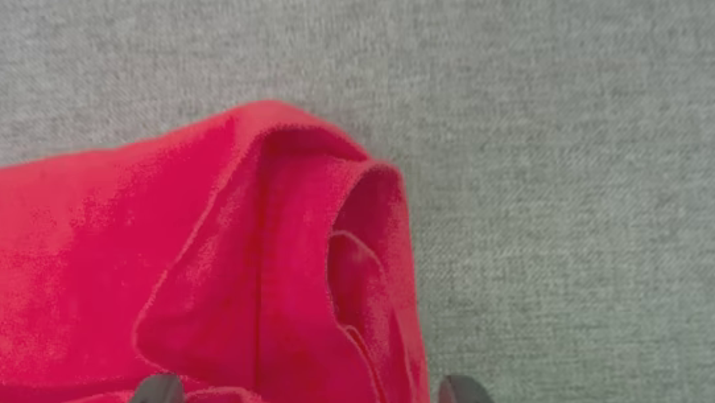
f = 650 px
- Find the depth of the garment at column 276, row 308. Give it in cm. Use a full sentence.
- The distance from the camera to the garment at column 276, row 308 is 11.9 centimeters.
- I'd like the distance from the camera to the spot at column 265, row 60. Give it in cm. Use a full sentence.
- Along the camera's viewing axis, the spot at column 265, row 60 is 15.5 centimeters out.
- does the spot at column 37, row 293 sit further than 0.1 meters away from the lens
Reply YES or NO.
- YES.
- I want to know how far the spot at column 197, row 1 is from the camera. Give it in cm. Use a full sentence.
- Looking through the camera, the spot at column 197, row 1 is about 16.0 centimeters away.
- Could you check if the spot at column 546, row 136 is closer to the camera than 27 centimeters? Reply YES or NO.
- YES.
